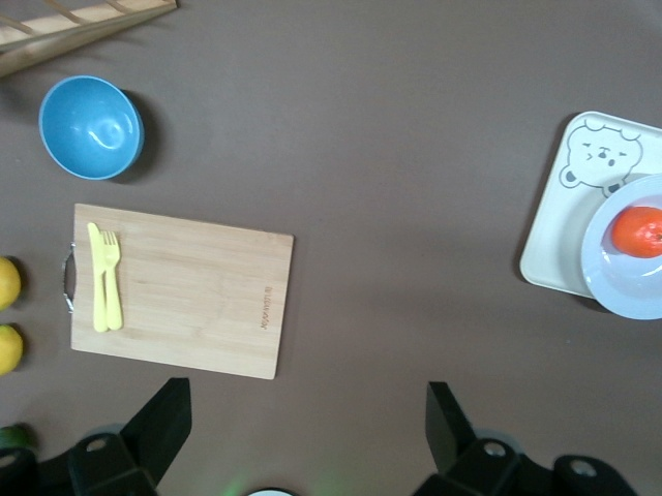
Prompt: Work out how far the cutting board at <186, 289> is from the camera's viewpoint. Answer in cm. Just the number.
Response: 62.0

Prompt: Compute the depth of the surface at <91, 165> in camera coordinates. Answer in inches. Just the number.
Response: 22.3

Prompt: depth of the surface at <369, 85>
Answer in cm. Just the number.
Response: 57.7

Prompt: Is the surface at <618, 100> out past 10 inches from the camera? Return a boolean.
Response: True

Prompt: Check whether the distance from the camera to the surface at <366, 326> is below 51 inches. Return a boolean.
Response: True

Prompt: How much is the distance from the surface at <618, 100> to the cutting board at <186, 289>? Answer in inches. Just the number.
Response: 27.7

